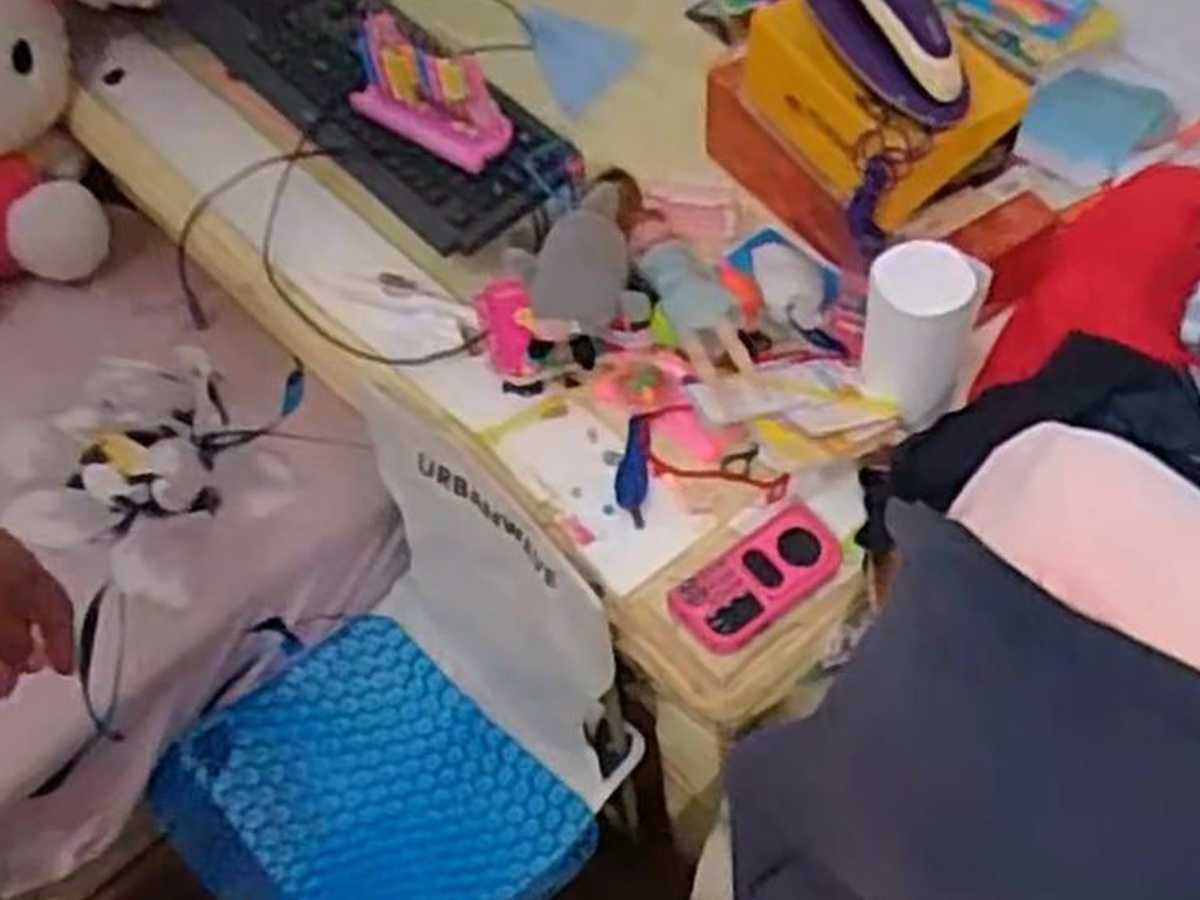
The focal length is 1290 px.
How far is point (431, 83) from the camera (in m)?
1.167
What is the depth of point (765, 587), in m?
0.981
